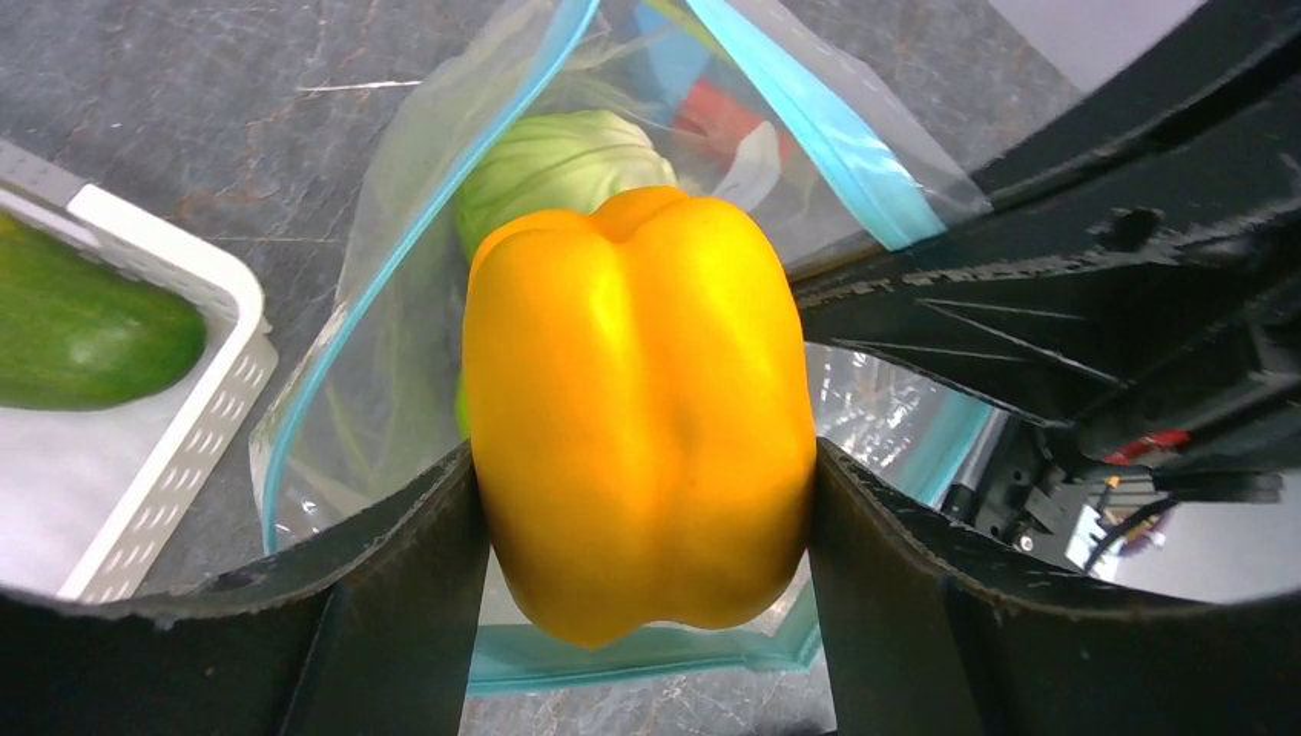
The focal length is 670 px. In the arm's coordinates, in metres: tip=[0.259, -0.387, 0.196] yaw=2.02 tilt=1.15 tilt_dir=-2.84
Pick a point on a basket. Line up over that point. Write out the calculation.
Basket: pixel (120, 236)
Where the gripper would land: (652, 452)
Gap right in the picture ≈ -0.149 m
Gap up in the picture ≈ 0.076 m
Picture right, in the arm's axes = (cos(yaw), sin(yaw)) = (cos(2.02), sin(2.02)) = (-0.434, 0.901)
Picture up, in the arm's axes = (-sin(yaw), cos(yaw)) = (-0.901, -0.434)
Move = gap right × picture right + gap up × picture up = -0.149 × (-0.434, 0.901) + 0.076 × (-0.901, -0.434) = (-0.004, -0.167) m
Target = tip + move = (0.259, -0.387) + (-0.004, -0.167) = (0.255, -0.554) m
Length of the move = √((-0.004)² + (-0.167)²) = 0.167 m
Lined up to begin with (within 0.02 m)? 0.167 ≥ 0.02, so no
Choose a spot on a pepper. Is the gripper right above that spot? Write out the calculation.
Pepper: pixel (643, 436)
Where the gripper would land: (652, 452)
Gap right in the picture ≈ -0.013 m
Gap up in the picture ≈ -0.002 m
Picture right, in the arm's axes = (cos(yaw), sin(yaw)) = (cos(2.02), sin(2.02)) = (-0.434, 0.901)
Picture up, in the arm's axes = (-sin(yaw), cos(yaw)) = (-0.901, -0.434)
Move = gap right × picture right + gap up × picture up = -0.013 × (-0.434, 0.901) + (-0.002) × (-0.901, -0.434) = (0.007, -0.011) m
Target = tip + move = (0.259, -0.387) + (0.007, -0.011) = (0.266, -0.398) m
Length of the move = √(0.007² + (-0.011)²) = 0.013 m
Lined up (within 0.02 m)? 0.013 < 0.02, so yes
